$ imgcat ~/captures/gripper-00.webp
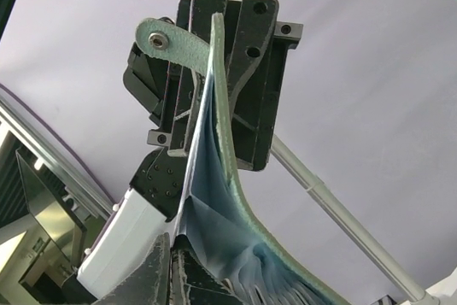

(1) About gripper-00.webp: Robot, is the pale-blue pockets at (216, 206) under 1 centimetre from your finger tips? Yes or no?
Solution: no
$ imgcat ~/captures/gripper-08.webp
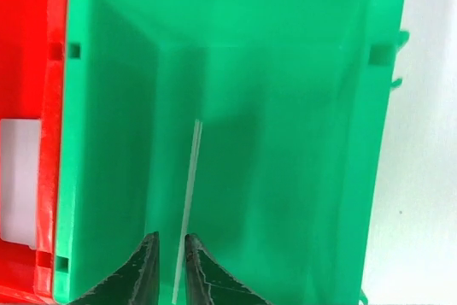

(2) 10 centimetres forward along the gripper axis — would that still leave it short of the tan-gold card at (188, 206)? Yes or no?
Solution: no
